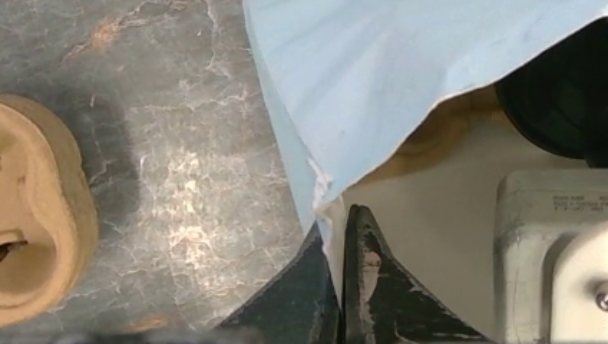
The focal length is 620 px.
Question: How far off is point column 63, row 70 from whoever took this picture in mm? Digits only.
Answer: 357

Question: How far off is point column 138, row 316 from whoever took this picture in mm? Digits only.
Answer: 375

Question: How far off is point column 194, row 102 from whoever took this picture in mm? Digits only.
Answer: 359

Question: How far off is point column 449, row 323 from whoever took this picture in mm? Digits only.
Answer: 81

